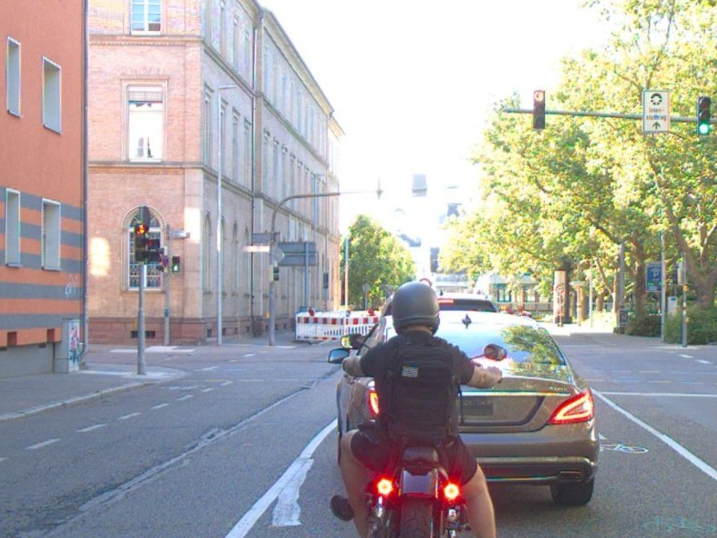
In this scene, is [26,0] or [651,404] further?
[26,0]

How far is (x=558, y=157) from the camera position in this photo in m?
69.6

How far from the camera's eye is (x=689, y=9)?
923 inches

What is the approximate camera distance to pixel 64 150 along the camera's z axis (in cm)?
3035

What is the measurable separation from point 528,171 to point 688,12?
179 ft

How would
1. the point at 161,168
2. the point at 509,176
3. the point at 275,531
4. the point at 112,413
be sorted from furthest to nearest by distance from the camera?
the point at 509,176, the point at 161,168, the point at 112,413, the point at 275,531

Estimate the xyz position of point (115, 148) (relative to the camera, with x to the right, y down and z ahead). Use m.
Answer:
(-8.36, -3.96, 49.20)

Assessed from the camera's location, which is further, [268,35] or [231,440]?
[268,35]

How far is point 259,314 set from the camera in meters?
61.1

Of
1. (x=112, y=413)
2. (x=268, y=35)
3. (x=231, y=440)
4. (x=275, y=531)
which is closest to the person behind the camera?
(x=275, y=531)

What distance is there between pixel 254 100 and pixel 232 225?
7.62 metres

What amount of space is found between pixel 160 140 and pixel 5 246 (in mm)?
23430

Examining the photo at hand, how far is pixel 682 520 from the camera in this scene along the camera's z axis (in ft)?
32.0

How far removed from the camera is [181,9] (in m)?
49.1

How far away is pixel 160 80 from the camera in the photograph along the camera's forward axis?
49039 mm

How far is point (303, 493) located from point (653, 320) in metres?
61.0

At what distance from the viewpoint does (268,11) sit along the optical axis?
6099cm

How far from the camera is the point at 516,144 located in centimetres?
7612

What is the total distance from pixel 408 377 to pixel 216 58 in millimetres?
45555

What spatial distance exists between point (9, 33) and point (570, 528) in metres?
20.0

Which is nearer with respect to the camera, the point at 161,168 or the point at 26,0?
the point at 26,0

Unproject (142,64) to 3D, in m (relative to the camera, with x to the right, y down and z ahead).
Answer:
(-7.42, -6.71, 49.19)

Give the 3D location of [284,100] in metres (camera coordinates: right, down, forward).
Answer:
(-3.66, -8.02, 70.38)
